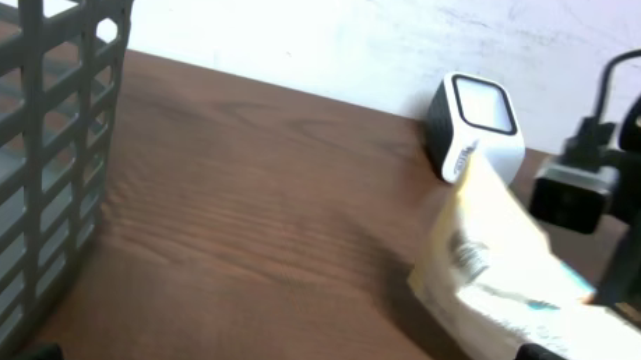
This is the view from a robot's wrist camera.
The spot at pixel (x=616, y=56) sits 60.5 cm from the camera.
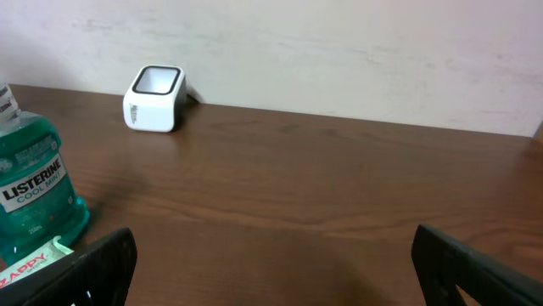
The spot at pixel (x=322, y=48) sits 53.1 cm from the camera.
